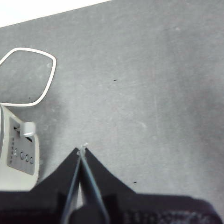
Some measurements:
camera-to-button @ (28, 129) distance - 35 cm.
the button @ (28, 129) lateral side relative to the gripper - Left.
